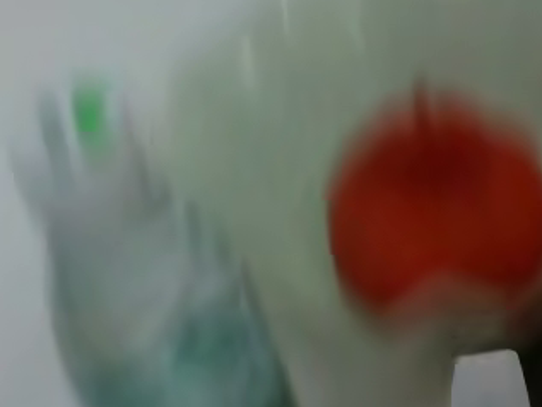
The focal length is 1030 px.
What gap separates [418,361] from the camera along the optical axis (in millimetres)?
408

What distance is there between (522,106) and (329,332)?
15.2 cm

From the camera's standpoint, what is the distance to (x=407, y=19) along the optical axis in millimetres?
490

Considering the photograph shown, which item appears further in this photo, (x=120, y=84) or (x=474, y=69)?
(x=120, y=84)

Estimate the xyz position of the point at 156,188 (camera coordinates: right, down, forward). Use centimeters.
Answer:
(-3.0, -0.4, 26.7)

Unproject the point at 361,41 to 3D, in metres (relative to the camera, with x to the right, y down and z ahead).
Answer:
(0.043, -0.078, 0.495)

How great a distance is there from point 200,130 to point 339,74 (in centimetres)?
7.7

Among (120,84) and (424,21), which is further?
(120,84)

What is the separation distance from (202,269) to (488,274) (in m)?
0.134

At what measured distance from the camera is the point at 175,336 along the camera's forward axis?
0.272 meters

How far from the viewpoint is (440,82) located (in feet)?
1.603

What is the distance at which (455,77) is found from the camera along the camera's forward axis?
1.592ft

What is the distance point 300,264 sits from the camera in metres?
0.447

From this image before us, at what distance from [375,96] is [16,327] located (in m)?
0.201

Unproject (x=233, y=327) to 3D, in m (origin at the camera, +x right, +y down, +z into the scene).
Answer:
(-0.010, 0.034, 0.281)

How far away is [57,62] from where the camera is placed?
24.67 inches

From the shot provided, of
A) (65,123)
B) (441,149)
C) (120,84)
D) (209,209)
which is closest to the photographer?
(65,123)

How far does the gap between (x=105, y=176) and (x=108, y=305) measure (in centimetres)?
4.1

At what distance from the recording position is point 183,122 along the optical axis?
46.5 cm

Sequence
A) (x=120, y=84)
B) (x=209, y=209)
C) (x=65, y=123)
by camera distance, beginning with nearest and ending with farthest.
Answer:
(x=65, y=123), (x=209, y=209), (x=120, y=84)

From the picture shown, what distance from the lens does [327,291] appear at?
42.1cm

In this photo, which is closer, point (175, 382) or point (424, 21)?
point (175, 382)

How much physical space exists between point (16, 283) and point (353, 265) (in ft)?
0.621
